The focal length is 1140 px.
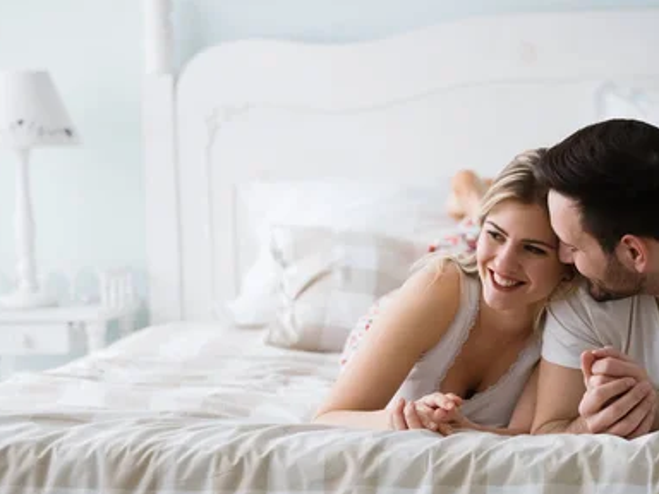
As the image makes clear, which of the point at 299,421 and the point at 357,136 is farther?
the point at 357,136

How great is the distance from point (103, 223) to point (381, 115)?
36.4 inches

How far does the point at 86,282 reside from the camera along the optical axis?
3464 mm

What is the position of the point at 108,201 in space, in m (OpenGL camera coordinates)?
(-0.65, 0.13, -3.42)

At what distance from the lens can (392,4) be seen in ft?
10.4

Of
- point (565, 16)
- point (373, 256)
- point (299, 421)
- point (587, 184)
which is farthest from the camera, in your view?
point (565, 16)

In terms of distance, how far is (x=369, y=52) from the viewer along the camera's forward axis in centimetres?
309

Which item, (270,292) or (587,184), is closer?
(587,184)

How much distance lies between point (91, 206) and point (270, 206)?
2.18 ft

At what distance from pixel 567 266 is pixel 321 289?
964 mm

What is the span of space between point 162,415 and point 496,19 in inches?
72.4

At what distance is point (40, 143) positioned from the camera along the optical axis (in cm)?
308

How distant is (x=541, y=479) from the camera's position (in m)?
1.22

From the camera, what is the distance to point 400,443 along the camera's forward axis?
128 centimetres

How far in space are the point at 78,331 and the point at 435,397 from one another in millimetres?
1947

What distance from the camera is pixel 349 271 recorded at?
8.17 ft

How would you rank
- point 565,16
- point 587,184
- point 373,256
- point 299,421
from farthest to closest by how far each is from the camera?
point 565,16 → point 373,256 → point 299,421 → point 587,184

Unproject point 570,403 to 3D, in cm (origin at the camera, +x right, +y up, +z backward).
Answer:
(34, -22, -159)

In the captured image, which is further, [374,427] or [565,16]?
[565,16]

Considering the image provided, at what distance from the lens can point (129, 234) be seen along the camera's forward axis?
135 inches

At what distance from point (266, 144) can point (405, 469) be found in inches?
79.3

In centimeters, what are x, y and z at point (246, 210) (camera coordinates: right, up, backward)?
(-23, 10, -318)

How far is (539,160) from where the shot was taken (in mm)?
1527
